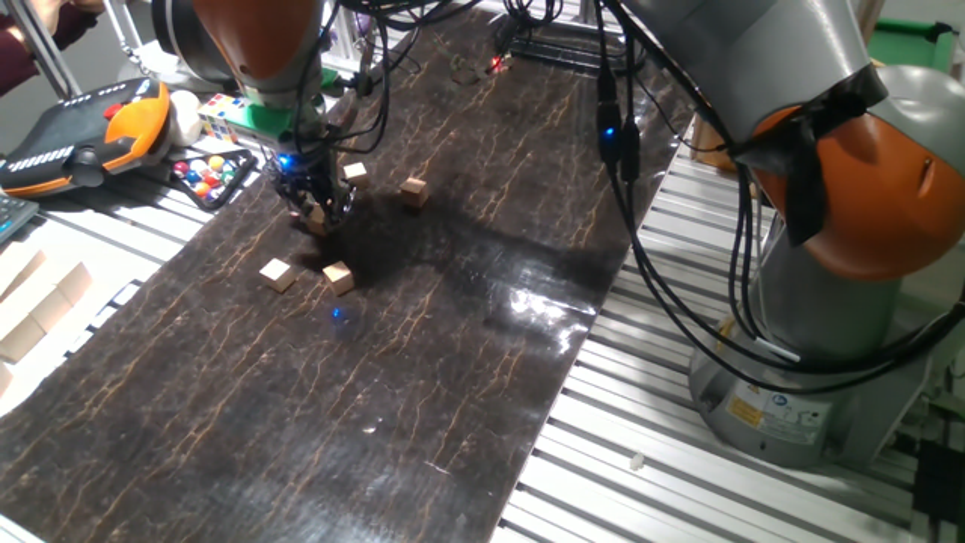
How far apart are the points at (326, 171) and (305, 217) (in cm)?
12.6
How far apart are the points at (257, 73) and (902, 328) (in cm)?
71.6
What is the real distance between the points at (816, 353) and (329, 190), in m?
0.662
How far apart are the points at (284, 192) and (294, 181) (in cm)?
5.4
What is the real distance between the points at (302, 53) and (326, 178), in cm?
20.6
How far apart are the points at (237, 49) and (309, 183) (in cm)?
24.1
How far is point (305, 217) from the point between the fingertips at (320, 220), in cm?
2.3
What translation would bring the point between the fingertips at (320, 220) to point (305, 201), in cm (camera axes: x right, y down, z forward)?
-1.8, -2.8, -2.0
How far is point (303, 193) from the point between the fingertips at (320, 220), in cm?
5.0
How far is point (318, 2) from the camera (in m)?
0.765
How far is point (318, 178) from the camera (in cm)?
95.0
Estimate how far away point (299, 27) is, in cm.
75.1
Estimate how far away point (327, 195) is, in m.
0.991
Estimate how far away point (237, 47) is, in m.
0.744
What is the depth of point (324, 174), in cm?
94.5
